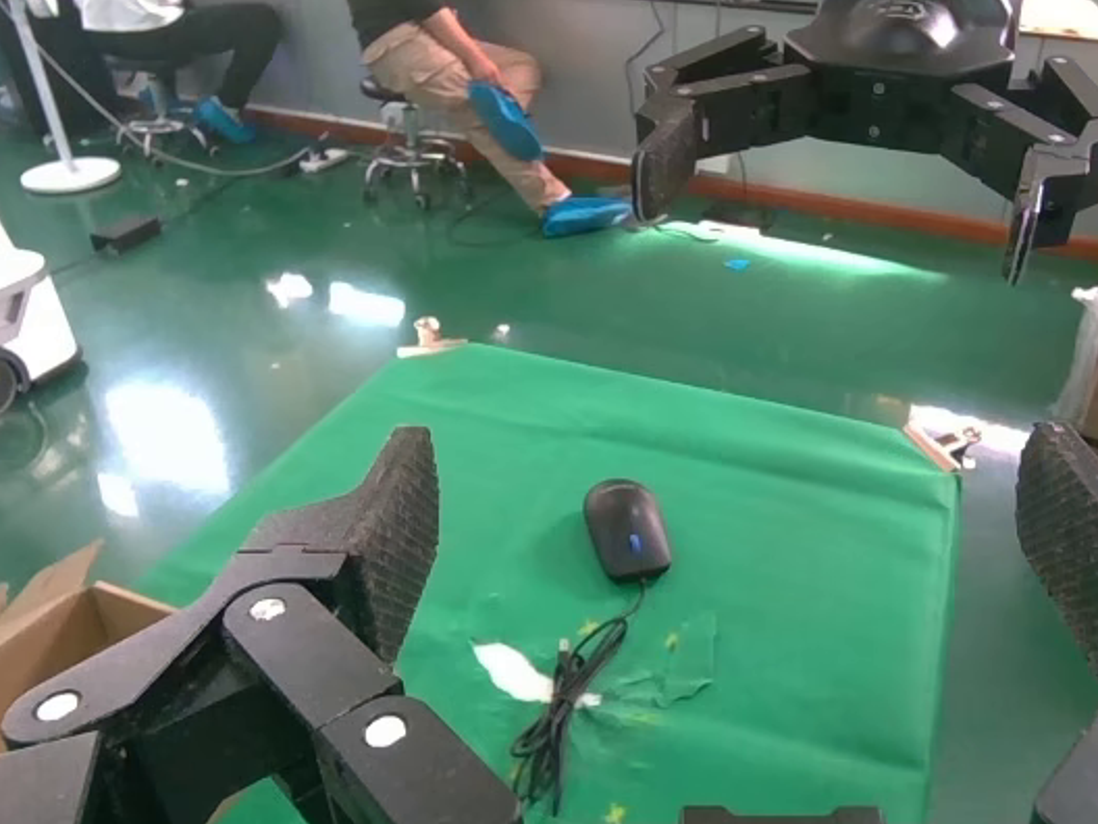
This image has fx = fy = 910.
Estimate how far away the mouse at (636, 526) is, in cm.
76.8
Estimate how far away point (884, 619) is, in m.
0.704
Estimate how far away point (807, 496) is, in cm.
82.9
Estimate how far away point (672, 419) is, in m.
0.926
